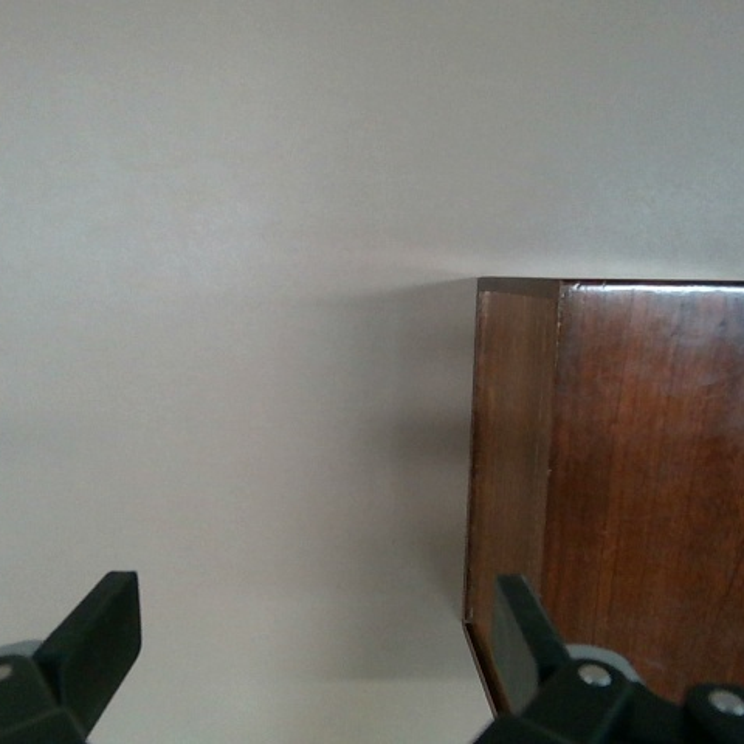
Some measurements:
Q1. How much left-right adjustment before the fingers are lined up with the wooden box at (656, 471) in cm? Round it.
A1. right: 19

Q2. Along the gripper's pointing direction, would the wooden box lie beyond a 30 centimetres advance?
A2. No.

